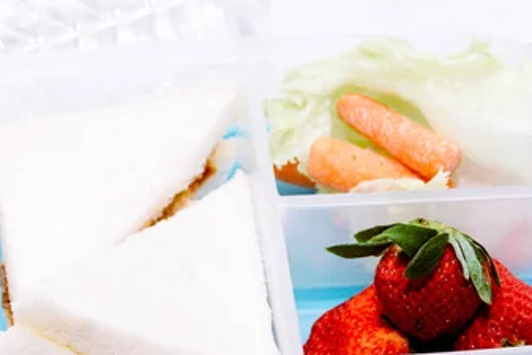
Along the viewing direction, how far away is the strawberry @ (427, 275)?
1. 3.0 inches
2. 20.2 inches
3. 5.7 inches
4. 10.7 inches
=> 2.
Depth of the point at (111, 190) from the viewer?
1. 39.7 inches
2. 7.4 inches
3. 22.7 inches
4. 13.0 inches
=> 3.
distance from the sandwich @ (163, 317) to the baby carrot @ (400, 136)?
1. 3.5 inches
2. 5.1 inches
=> 2.
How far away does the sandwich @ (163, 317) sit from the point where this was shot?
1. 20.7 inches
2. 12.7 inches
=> 1.
